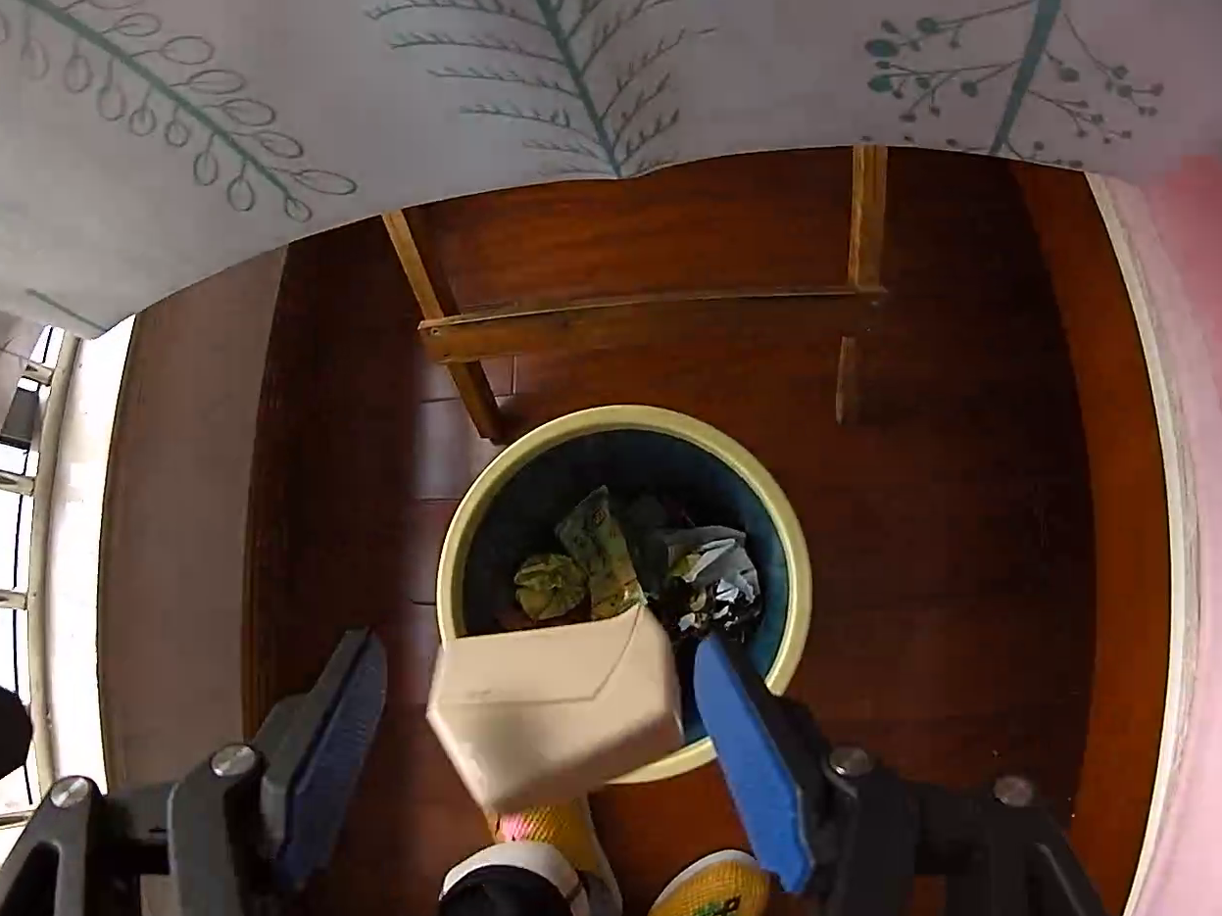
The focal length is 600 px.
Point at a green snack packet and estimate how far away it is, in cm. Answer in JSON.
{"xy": [551, 586], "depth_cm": 47.6}
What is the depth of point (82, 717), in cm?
40.6
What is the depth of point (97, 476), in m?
0.440
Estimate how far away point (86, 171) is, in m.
0.107
